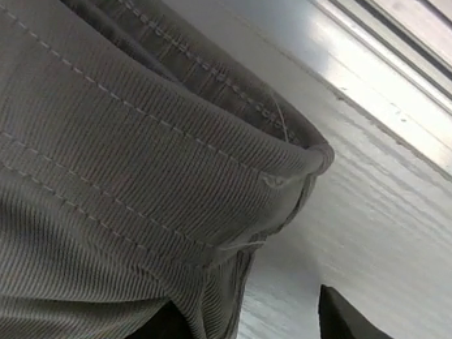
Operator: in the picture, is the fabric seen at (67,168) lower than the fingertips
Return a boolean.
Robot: false
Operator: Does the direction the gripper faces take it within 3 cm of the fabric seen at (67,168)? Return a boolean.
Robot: false
